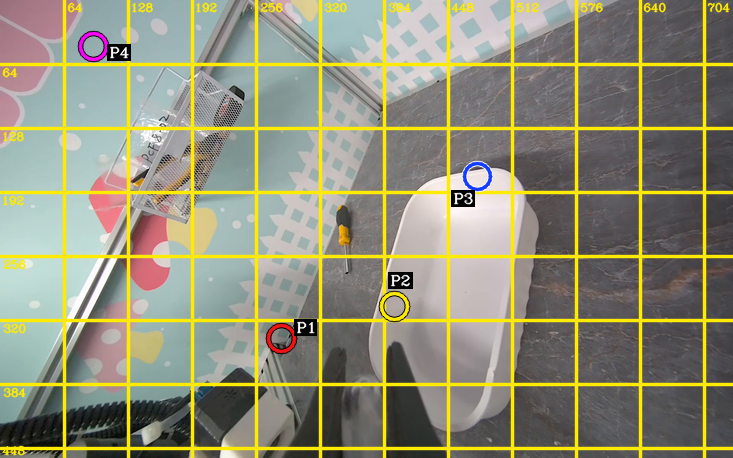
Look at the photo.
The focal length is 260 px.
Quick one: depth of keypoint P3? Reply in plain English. Keypoint P3 sits about 300 mm away.
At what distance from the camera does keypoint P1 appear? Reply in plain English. Looks like 746 mm.
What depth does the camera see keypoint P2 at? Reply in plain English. About 352 mm from the camera.
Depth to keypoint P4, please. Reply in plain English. Roughly 499 mm.
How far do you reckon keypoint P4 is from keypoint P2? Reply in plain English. I'd say 725 mm.
